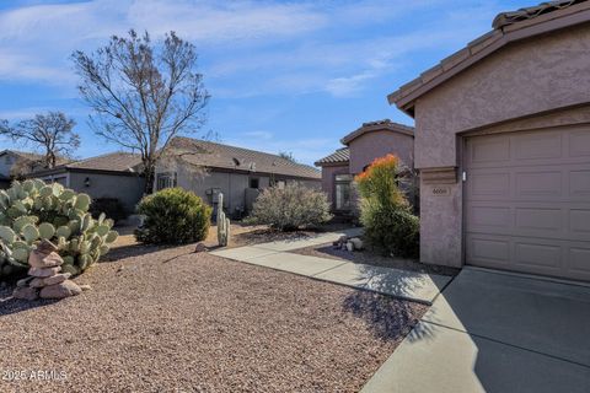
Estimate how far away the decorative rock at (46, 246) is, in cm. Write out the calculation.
Edge pixels: (36, 247), (56, 247)
Real size ≈ 33.0 cm
Size in pixels = 56 − 36 = 20 px
Focal length ≈ 280 px
Distance = focal length × real size ÷ size in pixels = 280 × 33.0 ÷ 20 = 462.0 cm
